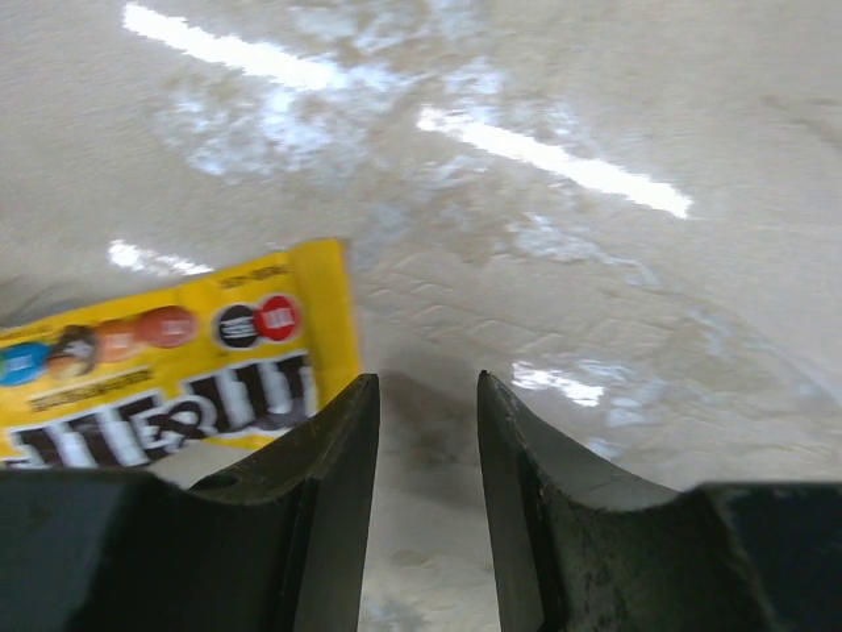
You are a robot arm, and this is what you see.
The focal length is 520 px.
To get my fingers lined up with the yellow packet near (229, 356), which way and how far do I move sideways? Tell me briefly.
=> About 5.1 centimeters to the left.
